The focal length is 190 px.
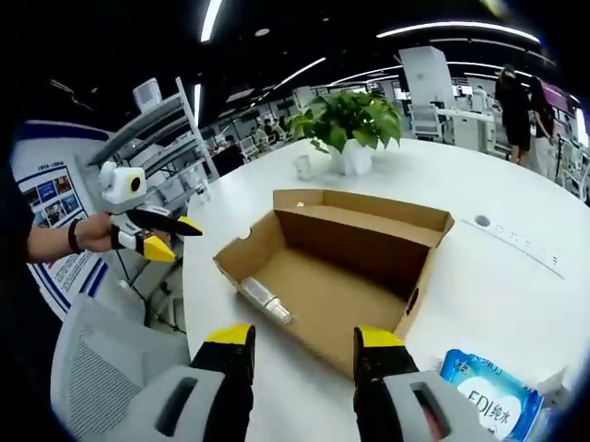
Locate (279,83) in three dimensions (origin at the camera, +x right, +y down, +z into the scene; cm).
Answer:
(-69.9, -446.5, 433.8)

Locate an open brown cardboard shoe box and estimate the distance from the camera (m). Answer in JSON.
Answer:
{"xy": [337, 267], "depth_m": 0.325}

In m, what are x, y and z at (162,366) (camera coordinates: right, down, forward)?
(-0.229, 0.210, 0.200)

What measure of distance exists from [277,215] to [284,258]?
0.085 meters

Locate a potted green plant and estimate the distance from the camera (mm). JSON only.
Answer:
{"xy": [347, 128], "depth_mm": 495}

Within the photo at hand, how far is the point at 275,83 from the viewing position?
430.9 centimetres

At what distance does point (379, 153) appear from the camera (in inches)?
30.25

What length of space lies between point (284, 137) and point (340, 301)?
5356mm

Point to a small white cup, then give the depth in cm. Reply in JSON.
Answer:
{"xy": [302, 168], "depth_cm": 70.2}

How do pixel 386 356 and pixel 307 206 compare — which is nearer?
pixel 386 356

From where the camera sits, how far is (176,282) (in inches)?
64.94

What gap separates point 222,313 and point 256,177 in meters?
0.829

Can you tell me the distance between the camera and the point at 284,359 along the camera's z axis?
0.721ft

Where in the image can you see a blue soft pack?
[489, 398]

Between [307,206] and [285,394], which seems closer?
[285,394]

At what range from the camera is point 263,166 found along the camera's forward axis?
46.96 inches

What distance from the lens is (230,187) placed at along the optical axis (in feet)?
3.351

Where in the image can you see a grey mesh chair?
(100,367)

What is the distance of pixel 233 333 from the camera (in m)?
0.089

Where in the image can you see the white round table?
(515, 285)

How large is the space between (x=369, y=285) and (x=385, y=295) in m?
0.031

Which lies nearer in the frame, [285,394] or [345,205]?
[285,394]

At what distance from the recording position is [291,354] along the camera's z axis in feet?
0.731
